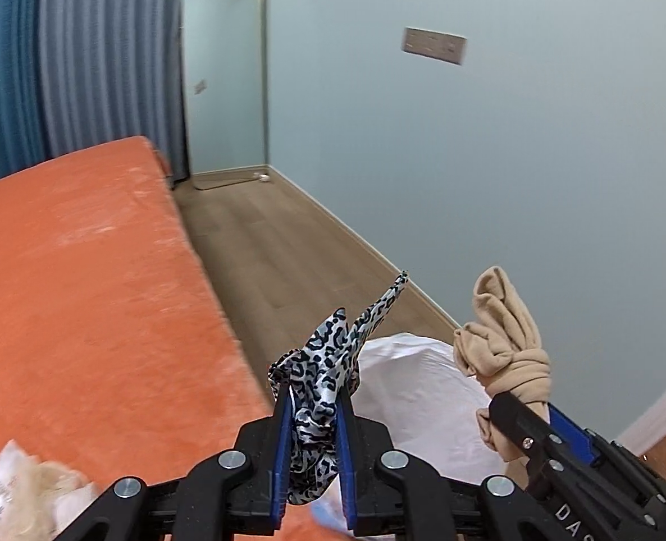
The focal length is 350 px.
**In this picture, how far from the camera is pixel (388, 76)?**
1108 mm.

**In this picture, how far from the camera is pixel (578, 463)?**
95 mm.

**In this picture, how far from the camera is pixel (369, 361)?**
421 mm.

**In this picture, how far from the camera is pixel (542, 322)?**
865 mm.

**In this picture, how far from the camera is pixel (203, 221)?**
1638 mm.

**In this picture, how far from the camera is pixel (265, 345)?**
1067 mm.

